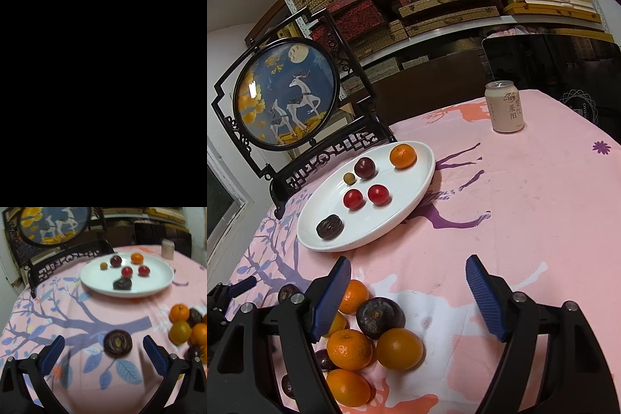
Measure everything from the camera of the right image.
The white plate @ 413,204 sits 22 cm from the camera.
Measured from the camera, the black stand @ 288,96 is 36 cm away.
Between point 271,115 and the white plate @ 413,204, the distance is 45 cm.
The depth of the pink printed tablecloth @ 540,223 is 17 cm.
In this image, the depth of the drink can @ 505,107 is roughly 28 cm.
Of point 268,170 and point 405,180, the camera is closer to point 405,180.
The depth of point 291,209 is 46 cm.
